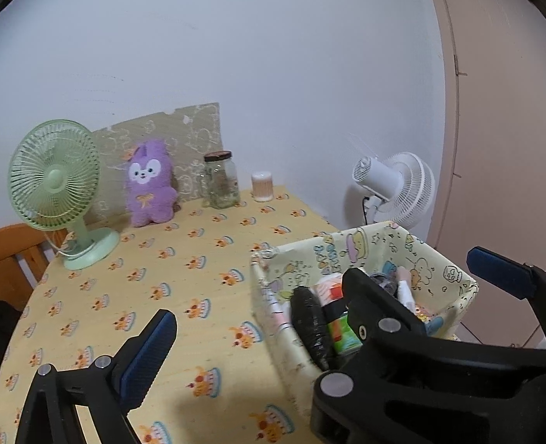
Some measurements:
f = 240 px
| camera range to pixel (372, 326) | 7 centimeters |
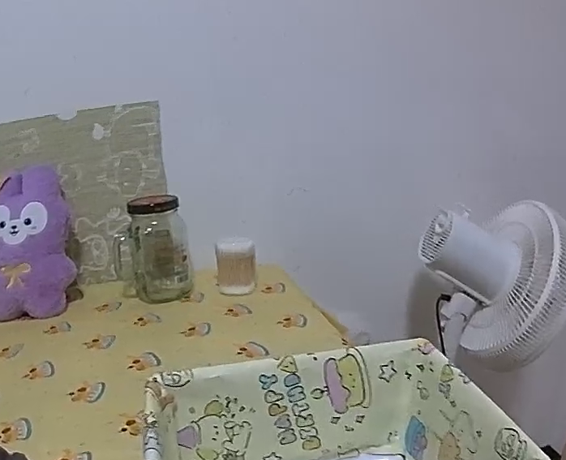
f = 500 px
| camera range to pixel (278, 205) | 83 centimeters |
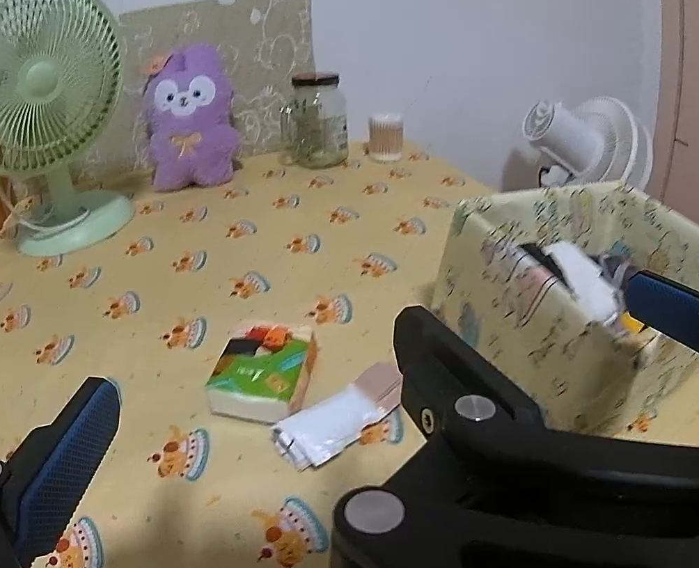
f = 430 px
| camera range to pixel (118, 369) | 28 centimeters |
